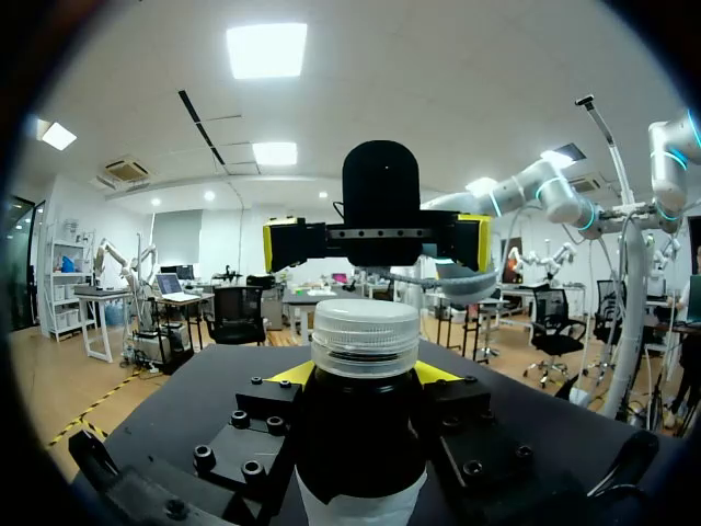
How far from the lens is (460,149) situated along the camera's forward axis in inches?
84.41

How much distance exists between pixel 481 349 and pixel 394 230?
308.5cm

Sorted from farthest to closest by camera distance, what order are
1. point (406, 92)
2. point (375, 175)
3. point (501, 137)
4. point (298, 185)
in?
point (298, 185), point (501, 137), point (406, 92), point (375, 175)

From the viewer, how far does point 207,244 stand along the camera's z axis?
11.766 ft

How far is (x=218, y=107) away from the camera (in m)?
1.345

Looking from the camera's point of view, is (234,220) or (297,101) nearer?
(297,101)

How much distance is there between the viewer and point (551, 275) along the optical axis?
3.200 m

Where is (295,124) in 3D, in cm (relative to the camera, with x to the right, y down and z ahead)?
(-59.0, -137.2, 180.1)

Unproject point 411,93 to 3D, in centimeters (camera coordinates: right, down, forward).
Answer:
(41.3, -138.7, 139.2)

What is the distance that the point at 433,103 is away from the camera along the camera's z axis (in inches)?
58.37

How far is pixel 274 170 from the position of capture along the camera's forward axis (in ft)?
8.766

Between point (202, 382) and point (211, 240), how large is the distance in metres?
4.074

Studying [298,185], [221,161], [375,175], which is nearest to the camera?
[375,175]

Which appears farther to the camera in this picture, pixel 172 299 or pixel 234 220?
pixel 234 220

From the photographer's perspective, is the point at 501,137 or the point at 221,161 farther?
the point at 221,161

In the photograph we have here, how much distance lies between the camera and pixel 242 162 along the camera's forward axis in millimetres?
2386

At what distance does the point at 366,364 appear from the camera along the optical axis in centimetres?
7.4

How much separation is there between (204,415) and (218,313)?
1632mm

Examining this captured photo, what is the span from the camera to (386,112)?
1.661 meters

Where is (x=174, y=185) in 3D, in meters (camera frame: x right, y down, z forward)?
(-2.750, -1.281, 2.494)

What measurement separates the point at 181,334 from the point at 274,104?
2617mm

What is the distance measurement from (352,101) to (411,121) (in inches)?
23.05

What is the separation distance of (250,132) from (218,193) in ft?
5.383
